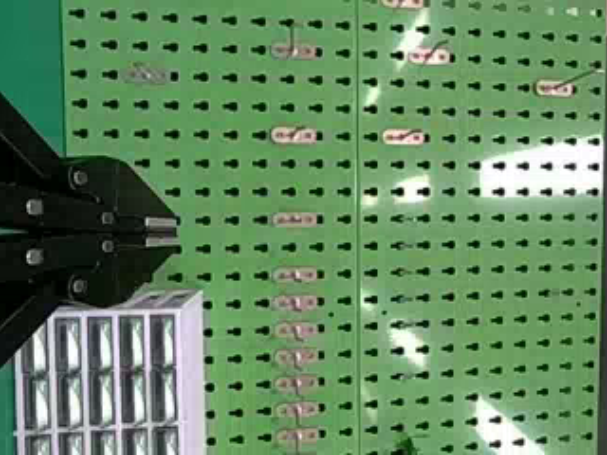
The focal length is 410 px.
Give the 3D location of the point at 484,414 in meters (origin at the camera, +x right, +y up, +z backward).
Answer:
(0.354, -0.365, -0.764)

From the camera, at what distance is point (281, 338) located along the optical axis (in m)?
0.74

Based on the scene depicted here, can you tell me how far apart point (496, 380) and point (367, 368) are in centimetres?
25.8

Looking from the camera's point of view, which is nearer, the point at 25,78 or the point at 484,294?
the point at 25,78

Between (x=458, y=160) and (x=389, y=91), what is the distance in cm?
17.9

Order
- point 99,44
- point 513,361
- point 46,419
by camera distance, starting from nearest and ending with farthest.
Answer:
point 46,419 < point 99,44 < point 513,361

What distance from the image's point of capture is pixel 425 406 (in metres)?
0.76

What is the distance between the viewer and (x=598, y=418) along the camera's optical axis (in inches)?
33.39

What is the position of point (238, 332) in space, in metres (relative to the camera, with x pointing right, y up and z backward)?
(-0.118, -0.194, -0.764)

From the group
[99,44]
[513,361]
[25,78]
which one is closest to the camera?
[25,78]

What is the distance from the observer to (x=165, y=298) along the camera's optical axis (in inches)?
26.13

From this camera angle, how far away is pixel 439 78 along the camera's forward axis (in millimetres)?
737

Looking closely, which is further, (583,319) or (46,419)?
(583,319)

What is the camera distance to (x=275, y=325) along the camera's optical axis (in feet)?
2.43

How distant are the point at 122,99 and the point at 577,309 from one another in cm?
93.0

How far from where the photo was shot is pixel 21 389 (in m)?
0.58

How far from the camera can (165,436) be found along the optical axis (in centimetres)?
58.6

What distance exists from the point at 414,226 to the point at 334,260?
0.16m

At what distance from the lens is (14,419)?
58.6cm

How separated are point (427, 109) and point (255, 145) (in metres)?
0.32

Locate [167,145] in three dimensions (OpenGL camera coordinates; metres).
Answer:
(-0.230, 0.141, -0.724)

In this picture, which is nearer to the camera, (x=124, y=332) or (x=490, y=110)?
(x=124, y=332)

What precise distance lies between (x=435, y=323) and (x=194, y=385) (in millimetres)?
437
